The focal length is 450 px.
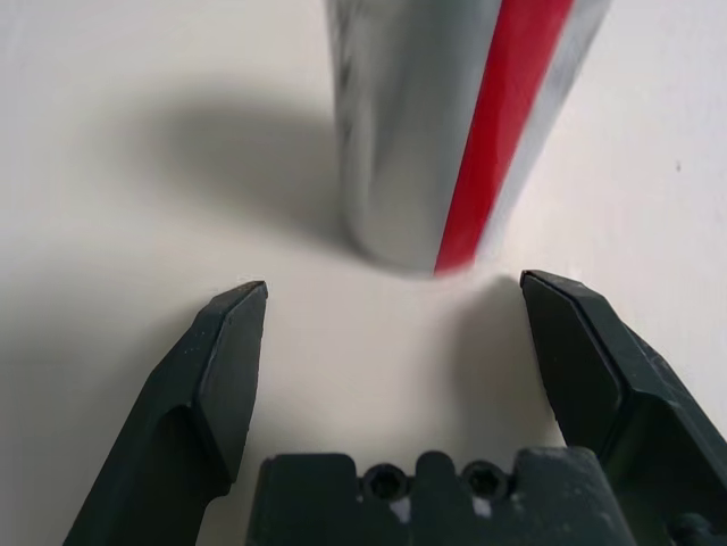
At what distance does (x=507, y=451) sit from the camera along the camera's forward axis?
11.6 cm

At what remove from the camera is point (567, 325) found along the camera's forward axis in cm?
9.8

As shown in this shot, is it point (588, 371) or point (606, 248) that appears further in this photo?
point (606, 248)

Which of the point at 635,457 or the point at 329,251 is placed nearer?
the point at 635,457

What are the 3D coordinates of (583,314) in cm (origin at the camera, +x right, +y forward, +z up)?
(4.6, 9.4, -0.8)

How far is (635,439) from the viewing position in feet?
0.258

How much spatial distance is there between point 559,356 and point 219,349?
7.5 centimetres

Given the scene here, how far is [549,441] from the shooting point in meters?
0.117

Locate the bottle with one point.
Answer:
(442, 125)

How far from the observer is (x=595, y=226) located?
0.472 ft

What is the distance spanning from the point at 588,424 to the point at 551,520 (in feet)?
0.129

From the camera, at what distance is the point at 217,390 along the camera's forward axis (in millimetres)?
87

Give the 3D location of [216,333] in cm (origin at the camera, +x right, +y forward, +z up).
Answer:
(-3.1, 9.3, -1.2)

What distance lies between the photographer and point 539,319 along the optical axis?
11.5 centimetres

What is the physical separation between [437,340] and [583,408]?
0.155ft

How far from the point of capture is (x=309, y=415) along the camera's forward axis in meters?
0.122

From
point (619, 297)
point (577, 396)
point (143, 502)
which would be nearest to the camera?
point (143, 502)
